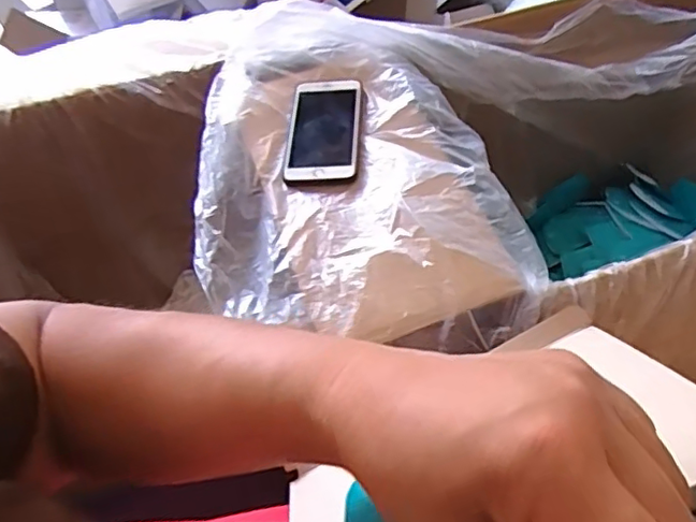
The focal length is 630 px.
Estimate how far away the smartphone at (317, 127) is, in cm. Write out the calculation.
Edges: (324, 81), (324, 185)
Real size across the view ≈ 11.6 cm
Size in pixels = 185 − 81 = 104 px
Distance = focal length × real size / size in pixels = 630 × 11.6 / 104 = 70.3 cm
